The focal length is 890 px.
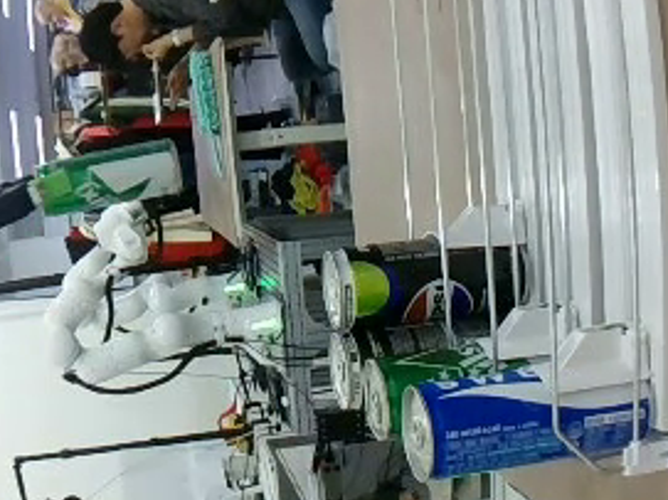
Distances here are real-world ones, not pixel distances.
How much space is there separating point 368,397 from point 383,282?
0.077m

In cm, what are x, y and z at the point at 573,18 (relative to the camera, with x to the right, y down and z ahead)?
(14.7, -14.4, 52.5)

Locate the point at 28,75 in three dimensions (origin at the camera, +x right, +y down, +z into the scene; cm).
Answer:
(-276.4, -163.9, 772.6)

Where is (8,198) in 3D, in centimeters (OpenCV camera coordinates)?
(-28.4, -4.9, 74.7)

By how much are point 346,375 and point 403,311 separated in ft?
0.193

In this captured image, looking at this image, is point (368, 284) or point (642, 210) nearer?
point (642, 210)

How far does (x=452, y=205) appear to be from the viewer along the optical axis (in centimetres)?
77.6

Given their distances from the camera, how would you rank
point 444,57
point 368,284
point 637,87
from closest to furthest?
point 637,87 → point 368,284 → point 444,57

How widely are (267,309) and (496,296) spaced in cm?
227.0

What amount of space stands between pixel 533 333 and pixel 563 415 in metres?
0.106

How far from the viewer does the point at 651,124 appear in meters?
0.455

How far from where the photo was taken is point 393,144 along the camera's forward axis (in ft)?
3.057

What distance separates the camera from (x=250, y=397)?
124.31 inches

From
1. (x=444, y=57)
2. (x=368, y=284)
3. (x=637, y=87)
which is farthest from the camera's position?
(x=444, y=57)

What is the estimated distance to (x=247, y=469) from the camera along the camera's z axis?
3.156 metres

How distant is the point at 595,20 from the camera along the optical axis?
500mm

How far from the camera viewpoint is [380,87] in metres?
0.953

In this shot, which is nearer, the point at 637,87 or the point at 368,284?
the point at 637,87

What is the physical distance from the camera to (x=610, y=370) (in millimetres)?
464

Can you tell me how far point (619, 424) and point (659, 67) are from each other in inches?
7.58

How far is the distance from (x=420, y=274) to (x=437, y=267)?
0.014 meters

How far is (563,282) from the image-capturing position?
1.849ft
